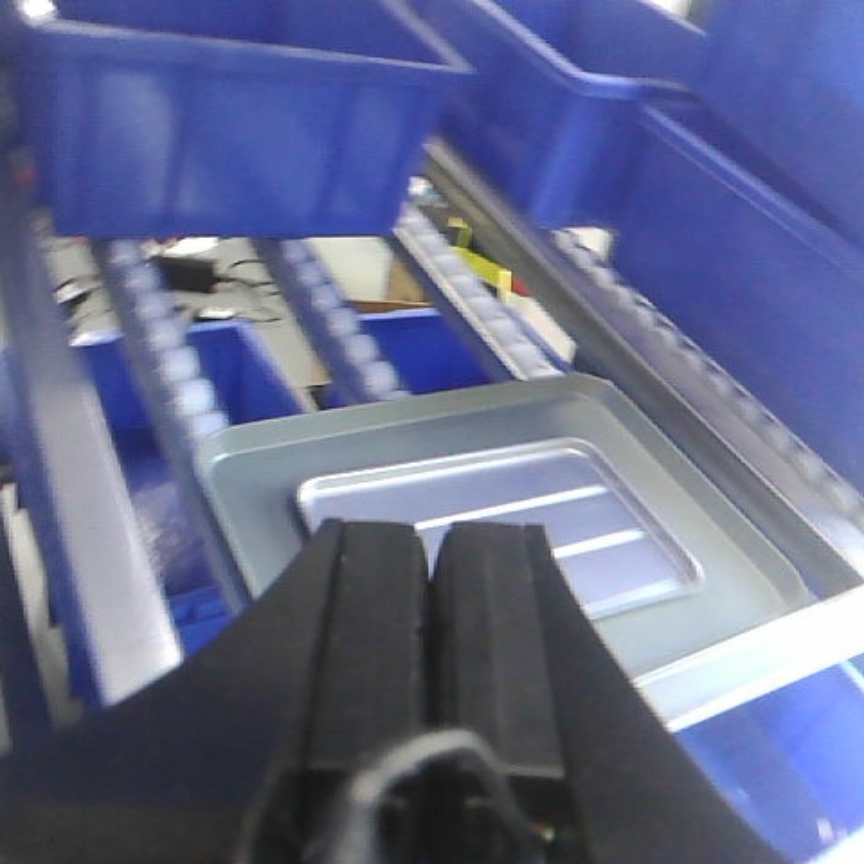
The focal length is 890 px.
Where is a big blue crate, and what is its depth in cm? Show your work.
Pixel: (260, 117)
Endpoints: (20, 118), (434, 118)
Apparent span = 434 - 20 = 414 px
Physical span ≈ 33.3 cm
Depth = focal length × physical span / apparent span = 890 × 33.3 / 414 = 71.6 cm
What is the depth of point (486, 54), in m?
0.904
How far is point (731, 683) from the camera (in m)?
0.481
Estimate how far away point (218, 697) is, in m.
0.077
